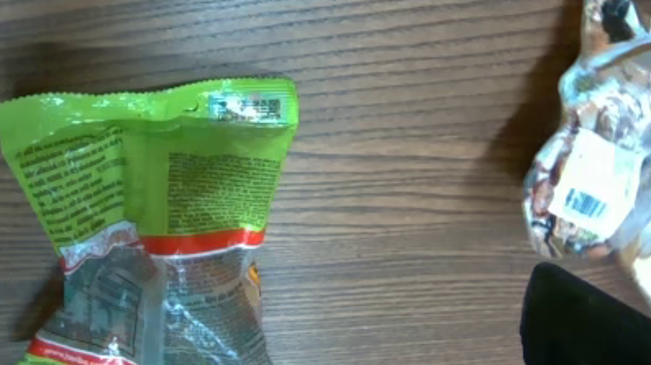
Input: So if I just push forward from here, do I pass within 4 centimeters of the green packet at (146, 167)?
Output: no
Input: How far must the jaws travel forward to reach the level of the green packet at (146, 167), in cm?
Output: 13.6 centimeters
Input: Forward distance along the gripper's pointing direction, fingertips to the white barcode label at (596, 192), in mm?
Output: 162 millimeters
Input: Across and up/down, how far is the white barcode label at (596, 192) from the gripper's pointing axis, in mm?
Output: 185 millimeters right, 94 millimeters down
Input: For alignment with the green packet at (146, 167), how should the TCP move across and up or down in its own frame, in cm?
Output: 4.7 centimeters left, 6.2 centimeters down
